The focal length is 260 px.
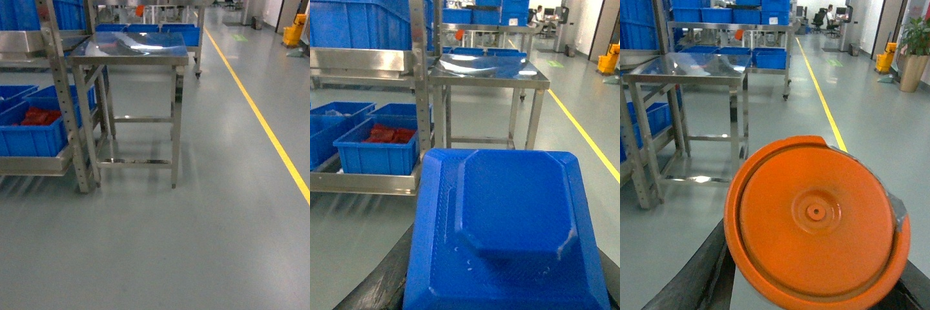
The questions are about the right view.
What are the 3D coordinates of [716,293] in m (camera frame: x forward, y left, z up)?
(0.067, 0.016, -0.036)

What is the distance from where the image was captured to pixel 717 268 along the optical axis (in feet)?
0.22

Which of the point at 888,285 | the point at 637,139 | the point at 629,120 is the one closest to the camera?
the point at 888,285

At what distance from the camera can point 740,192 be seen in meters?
0.07

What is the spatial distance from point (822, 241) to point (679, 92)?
73.34 inches

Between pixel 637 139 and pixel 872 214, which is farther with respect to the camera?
pixel 637 139

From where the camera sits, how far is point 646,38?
1518mm

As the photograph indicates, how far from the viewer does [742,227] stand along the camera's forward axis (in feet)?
0.22

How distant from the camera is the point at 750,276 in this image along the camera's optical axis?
0.207ft

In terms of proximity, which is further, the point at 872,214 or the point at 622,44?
the point at 622,44

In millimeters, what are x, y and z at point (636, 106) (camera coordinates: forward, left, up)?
(1210, 662, 233)

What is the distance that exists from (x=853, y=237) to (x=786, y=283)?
0.81 inches

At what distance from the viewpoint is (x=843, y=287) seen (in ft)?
0.20

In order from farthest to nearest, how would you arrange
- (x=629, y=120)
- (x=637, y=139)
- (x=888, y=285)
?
(x=637, y=139), (x=629, y=120), (x=888, y=285)

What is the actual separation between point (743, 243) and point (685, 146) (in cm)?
202.7

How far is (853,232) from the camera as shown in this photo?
6.7 centimetres

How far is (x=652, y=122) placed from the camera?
1.70 metres

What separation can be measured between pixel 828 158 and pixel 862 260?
27 millimetres

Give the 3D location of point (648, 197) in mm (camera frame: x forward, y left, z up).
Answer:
(1440, 721, -242)

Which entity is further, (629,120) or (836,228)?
(629,120)

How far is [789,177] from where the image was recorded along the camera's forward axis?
0.07 meters

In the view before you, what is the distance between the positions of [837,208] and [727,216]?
1.15 inches

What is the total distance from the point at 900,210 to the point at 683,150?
2.07m
